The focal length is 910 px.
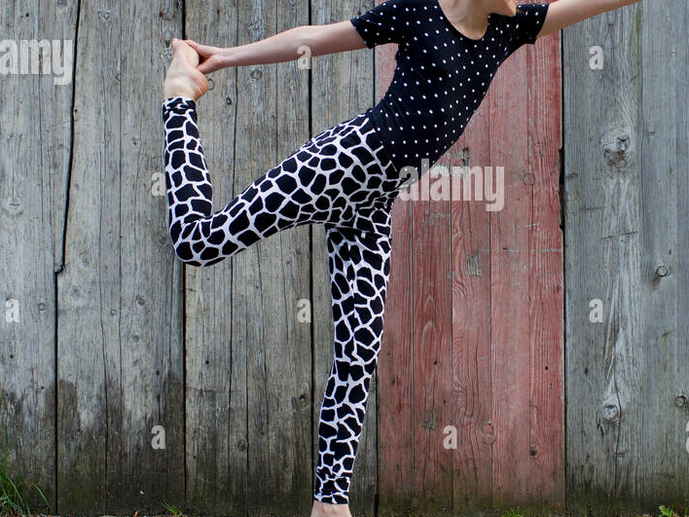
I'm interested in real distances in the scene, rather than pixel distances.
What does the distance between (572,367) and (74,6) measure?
2422 mm

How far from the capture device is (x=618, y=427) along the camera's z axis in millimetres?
3522

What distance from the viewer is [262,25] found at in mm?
3632

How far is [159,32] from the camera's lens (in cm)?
368

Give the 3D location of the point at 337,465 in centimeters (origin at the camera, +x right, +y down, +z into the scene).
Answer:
(-2, 72, 324)

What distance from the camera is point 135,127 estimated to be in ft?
12.1

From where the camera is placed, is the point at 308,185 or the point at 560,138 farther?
the point at 560,138

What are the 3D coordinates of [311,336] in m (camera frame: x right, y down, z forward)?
(-0.12, 0.30, 3.64)

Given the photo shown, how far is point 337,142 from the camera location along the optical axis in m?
2.99

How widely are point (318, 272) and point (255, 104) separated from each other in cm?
71

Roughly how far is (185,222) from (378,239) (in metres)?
0.67

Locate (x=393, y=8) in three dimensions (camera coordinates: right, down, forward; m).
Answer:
(0.16, -0.83, 3.01)

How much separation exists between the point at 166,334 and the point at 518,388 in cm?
139

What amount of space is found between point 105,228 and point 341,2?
1.28m

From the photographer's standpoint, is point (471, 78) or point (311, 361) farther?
point (311, 361)

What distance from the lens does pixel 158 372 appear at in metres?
3.71

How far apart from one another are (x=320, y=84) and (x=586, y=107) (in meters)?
1.05

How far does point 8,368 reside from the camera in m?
3.77

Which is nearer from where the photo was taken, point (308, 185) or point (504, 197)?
point (308, 185)

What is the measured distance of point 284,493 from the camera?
12.0ft

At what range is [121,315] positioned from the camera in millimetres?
3719
